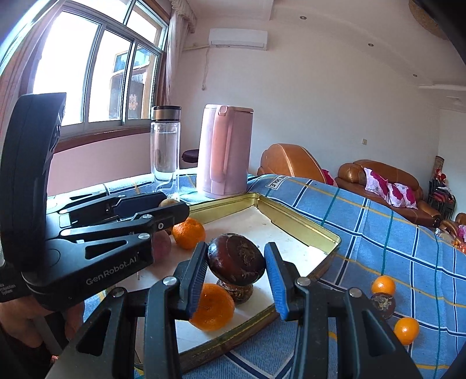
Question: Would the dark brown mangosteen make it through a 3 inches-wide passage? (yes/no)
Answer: yes

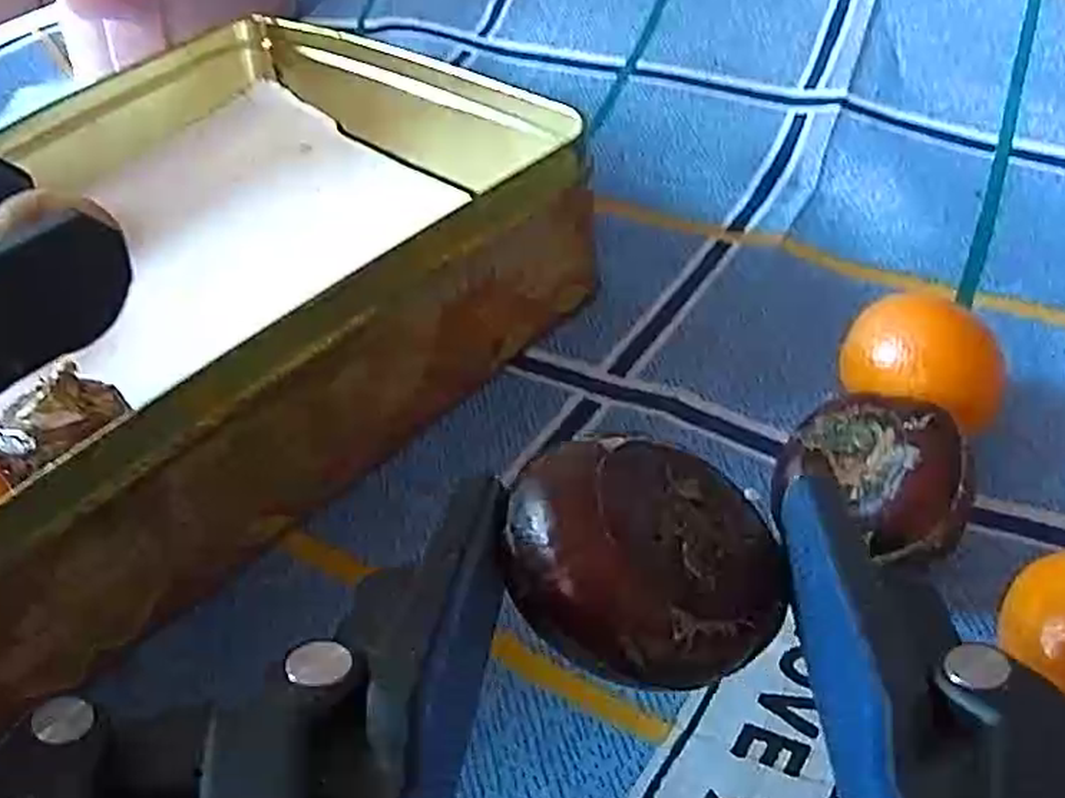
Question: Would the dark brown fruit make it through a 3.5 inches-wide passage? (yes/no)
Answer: yes

